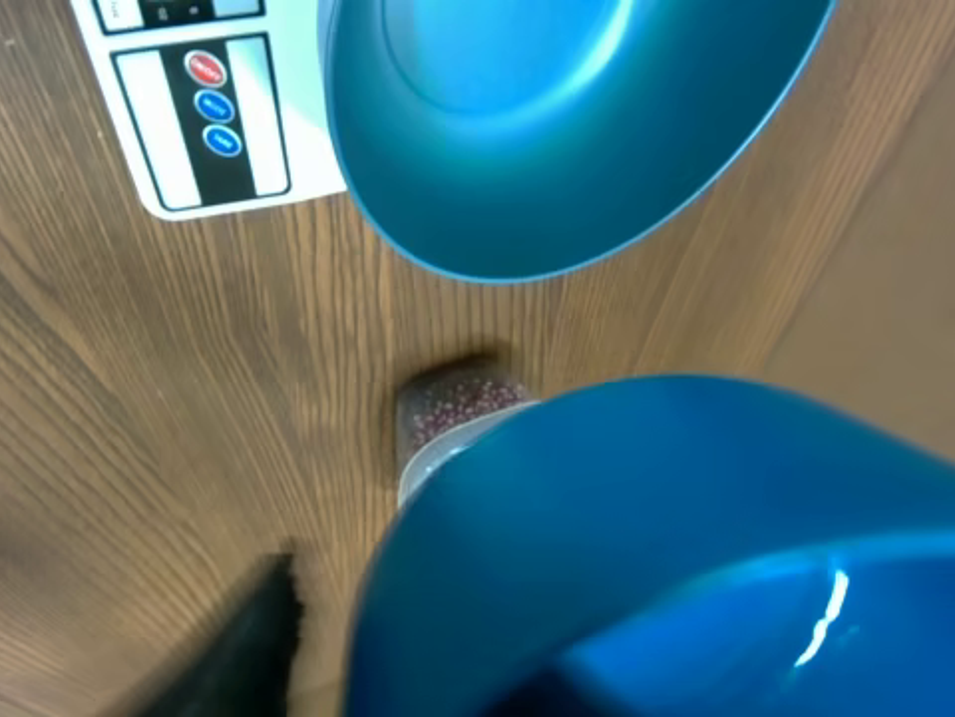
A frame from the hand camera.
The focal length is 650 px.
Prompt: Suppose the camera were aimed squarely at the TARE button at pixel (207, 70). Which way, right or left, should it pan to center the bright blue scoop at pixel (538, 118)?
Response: right

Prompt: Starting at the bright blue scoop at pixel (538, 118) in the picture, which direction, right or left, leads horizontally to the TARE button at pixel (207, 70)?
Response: left

